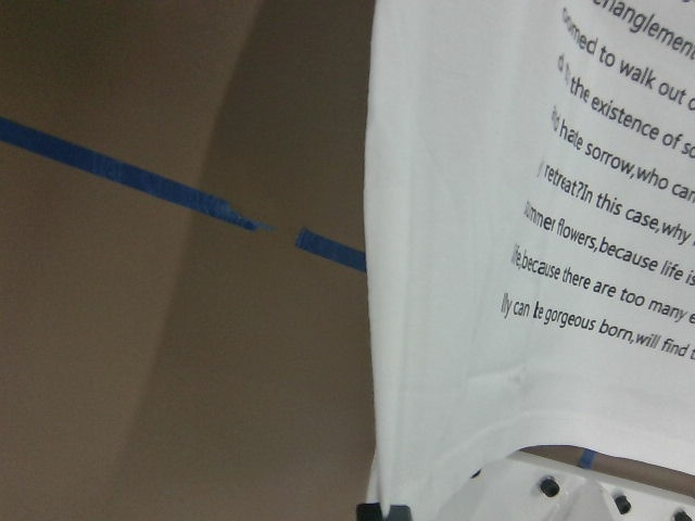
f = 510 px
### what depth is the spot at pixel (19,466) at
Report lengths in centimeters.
The spot at pixel (19,466) sits about 25.5 cm away.

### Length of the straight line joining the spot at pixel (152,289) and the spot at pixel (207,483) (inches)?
Looks like 4.6 in.

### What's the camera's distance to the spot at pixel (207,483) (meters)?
Looks like 0.280 m.

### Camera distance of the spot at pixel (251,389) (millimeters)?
271 mm from the camera.

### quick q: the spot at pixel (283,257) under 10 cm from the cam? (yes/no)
no

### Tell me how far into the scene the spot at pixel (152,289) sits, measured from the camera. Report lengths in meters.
0.247 m.

